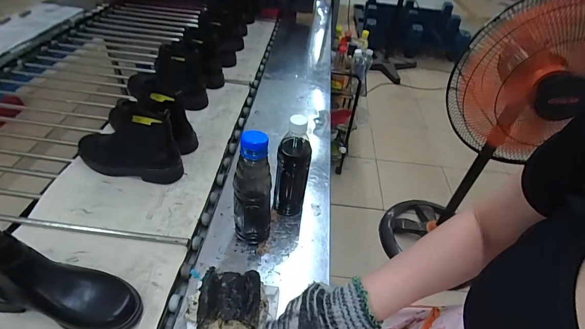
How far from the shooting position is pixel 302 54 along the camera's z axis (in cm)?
120.1

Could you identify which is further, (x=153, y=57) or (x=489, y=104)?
(x=153, y=57)

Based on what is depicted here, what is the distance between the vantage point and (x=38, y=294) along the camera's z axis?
0.431 m

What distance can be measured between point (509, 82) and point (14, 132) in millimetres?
1262

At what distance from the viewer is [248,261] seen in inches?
21.45

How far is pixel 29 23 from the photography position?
1169mm

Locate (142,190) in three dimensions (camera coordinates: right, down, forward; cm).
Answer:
(-32.6, 5.6, 68.6)

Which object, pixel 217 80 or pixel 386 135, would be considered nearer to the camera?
pixel 217 80

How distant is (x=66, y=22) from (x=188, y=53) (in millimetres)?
765

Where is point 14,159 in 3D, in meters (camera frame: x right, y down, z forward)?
(-0.628, -0.011, 0.712)

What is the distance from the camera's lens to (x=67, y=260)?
1.836 feet

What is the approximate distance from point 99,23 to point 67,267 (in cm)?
127.3

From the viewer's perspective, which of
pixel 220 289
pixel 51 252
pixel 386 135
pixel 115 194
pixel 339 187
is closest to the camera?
pixel 220 289

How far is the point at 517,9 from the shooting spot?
0.743 meters

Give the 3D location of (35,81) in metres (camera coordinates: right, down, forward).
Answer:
(-0.793, -0.255, 0.973)

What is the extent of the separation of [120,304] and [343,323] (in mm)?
334

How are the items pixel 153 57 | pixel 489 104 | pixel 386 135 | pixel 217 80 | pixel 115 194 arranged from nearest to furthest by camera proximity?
pixel 115 194 < pixel 489 104 < pixel 217 80 < pixel 153 57 < pixel 386 135

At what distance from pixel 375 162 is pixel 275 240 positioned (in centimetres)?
134.3

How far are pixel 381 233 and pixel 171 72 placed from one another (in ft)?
3.841

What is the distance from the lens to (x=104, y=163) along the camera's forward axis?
68.3 centimetres

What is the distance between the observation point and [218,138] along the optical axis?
83.5 centimetres

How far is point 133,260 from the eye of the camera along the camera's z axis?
22.37 inches

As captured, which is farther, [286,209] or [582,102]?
[582,102]
